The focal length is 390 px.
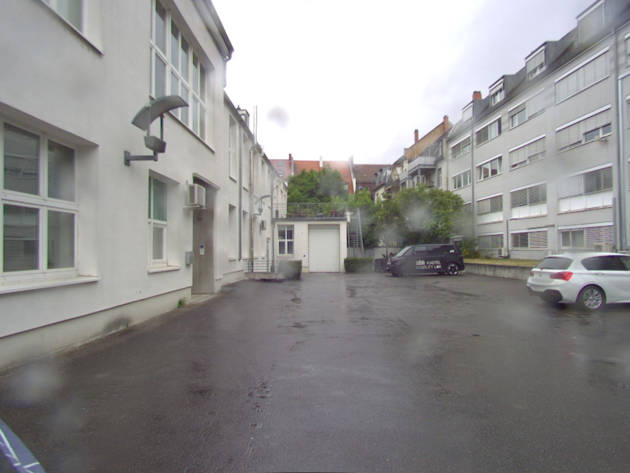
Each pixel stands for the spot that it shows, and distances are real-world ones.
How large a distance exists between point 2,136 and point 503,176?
107 ft

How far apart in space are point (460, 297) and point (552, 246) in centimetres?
1639

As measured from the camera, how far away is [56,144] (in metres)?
6.26

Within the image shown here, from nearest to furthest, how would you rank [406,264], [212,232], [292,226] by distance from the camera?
[212,232]
[406,264]
[292,226]

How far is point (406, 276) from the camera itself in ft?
77.7

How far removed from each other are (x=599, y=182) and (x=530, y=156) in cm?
616

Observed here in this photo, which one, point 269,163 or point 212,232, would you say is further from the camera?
point 269,163

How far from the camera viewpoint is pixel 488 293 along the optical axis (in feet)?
47.8

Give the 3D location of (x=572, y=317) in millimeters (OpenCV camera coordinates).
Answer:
(6378, 1948, 9817)

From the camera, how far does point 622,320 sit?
31.9 ft

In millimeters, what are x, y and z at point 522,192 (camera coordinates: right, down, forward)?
(16024, -3327, 30598)

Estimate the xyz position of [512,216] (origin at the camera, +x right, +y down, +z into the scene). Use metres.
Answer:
(15.09, -1.51, 30.27)

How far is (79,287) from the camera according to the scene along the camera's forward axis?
19.4 feet

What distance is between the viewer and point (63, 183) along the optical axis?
6.45 metres

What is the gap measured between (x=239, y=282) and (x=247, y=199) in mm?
4840

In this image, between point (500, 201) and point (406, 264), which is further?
point (500, 201)

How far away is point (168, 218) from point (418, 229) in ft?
96.0

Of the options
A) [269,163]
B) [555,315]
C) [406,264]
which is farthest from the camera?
[269,163]

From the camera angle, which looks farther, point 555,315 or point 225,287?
point 225,287

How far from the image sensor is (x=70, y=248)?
6453 mm

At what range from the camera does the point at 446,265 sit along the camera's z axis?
2384 cm

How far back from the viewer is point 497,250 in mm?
32014

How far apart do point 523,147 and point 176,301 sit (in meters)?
27.8
